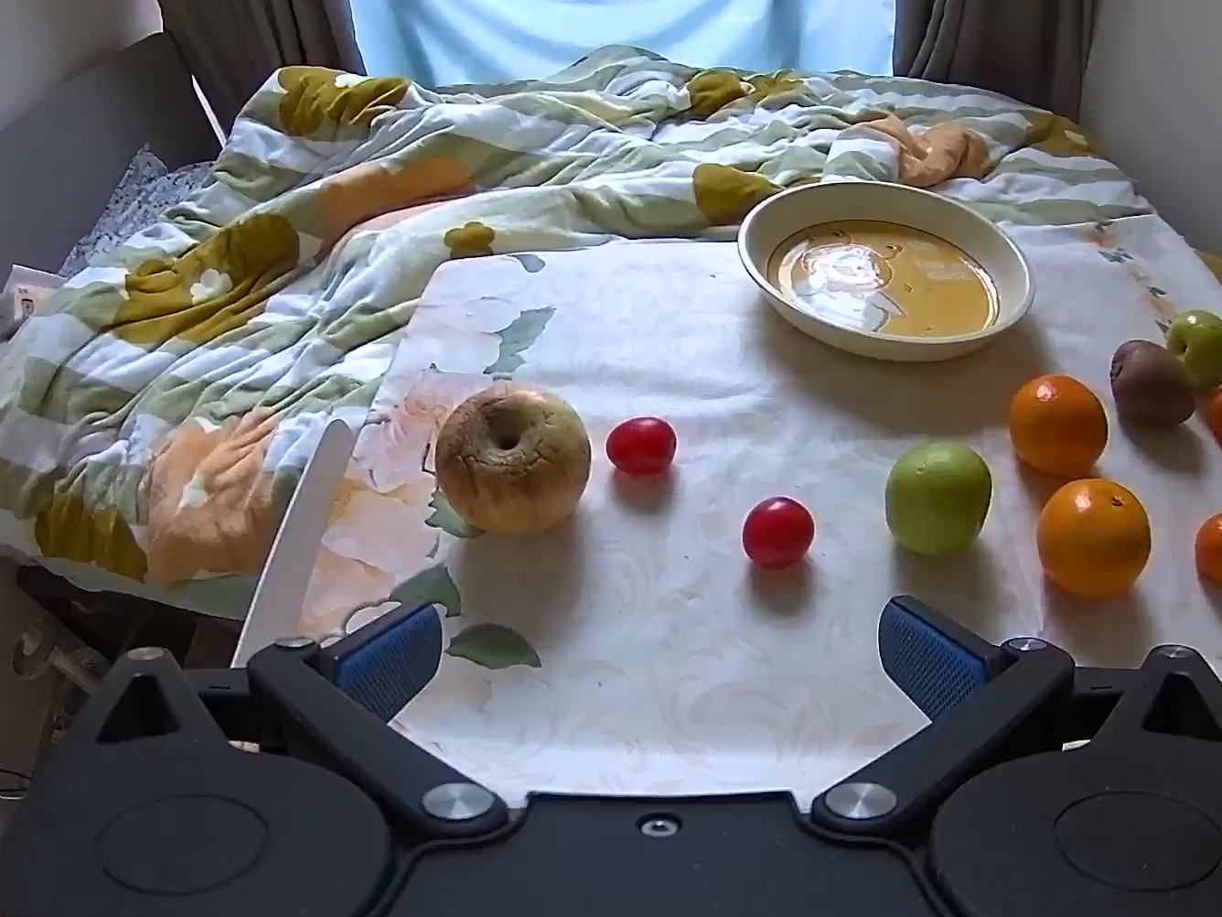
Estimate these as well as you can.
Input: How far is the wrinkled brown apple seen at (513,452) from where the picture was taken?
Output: Approximately 29.2 cm.
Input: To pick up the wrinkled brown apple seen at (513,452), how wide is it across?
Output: Approximately 6.9 cm.
